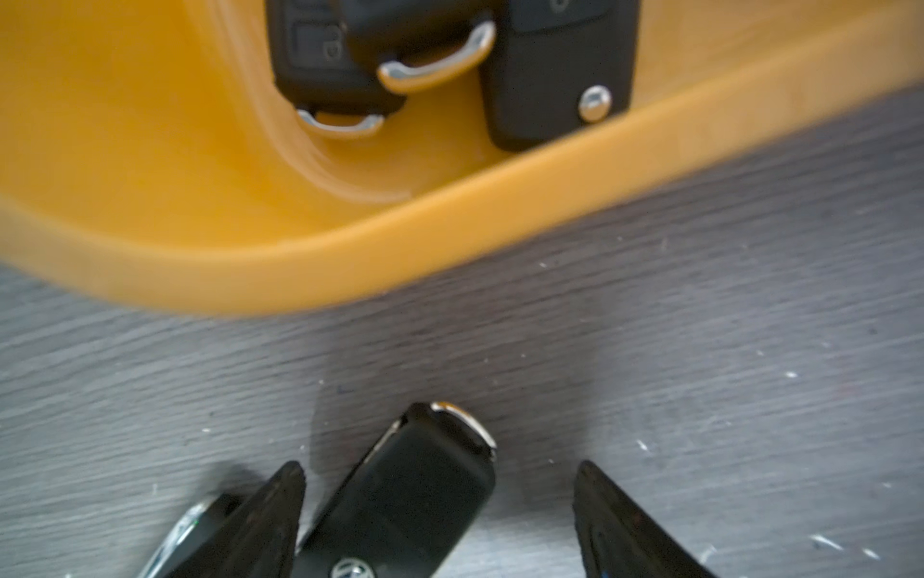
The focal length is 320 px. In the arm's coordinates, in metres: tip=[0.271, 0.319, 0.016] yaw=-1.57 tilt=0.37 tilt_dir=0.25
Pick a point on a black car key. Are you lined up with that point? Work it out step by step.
Black car key: at (414, 499)
Spot straight below the gripper: (450, 475)
Offset right in the image ≈ -0.007 m
Offset up in the image ≈ 0.003 m
Image right, in the arm's axes = (cos(yaw), sin(yaw)) = (cos(-1.57), sin(-1.57)) = (0.001, -1.000)
Image up, in the arm's axes = (-sin(yaw), cos(yaw)) = (1.000, 0.001)
Move = offset right * image right + offset up * image up = -0.007 * (0.001, -1.000) + 0.003 * (1.000, 0.001) = (0.003, 0.007) m
New position = tip + move = (0.271, 0.319) + (0.003, 0.007) = (0.274, 0.326) m
Length of the move = sqrt(0.003^2 + 0.007^2) = 0.008 m
Lined up (within 0.02 m)? 0.008 < 0.02, so yes
